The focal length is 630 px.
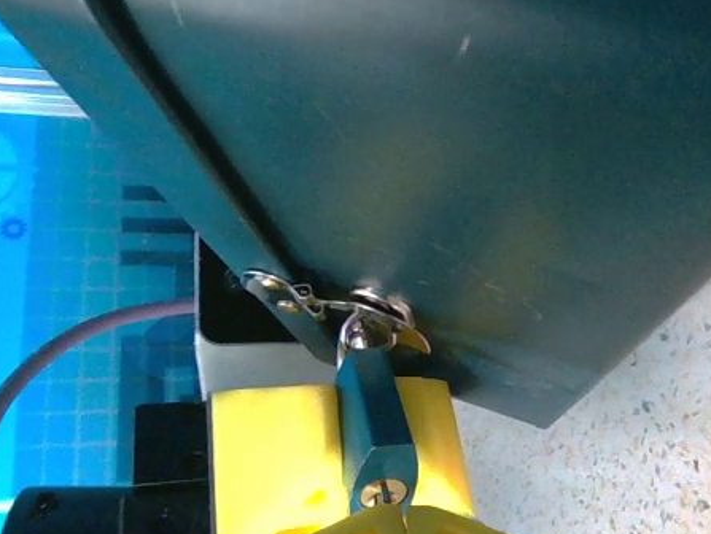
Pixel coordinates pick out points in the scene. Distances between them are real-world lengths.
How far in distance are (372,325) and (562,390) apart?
0.041 metres

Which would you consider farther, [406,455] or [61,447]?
[61,447]

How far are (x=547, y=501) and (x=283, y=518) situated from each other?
0.661 ft

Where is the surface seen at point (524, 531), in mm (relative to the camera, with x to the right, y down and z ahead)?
(85, 134, 302)

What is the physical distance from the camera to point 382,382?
0.349ft

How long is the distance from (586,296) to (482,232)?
0.018 metres

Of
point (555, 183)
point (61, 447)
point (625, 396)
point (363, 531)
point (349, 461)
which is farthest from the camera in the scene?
point (61, 447)

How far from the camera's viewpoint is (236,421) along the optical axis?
0.409 feet

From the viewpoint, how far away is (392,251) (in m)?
0.083

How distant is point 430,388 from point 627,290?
0.216 feet

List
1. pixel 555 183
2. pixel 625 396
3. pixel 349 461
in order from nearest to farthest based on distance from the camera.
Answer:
pixel 555 183 → pixel 349 461 → pixel 625 396

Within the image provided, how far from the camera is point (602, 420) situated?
0.772ft

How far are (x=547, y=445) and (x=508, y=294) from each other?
0.223 metres

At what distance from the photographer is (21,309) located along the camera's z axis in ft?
2.533

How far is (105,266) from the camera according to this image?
80.1 cm

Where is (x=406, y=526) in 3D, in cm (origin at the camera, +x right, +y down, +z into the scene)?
(0.7, 3.5, 8.0)

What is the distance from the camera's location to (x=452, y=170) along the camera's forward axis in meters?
0.060

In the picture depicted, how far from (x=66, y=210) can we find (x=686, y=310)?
0.781m

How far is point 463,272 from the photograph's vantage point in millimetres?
81

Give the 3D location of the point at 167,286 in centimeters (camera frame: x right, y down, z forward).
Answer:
(-23.6, 2.6, 80.5)

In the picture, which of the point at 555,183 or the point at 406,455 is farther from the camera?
the point at 406,455

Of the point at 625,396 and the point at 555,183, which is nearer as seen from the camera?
the point at 555,183

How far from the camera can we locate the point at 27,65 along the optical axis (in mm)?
801
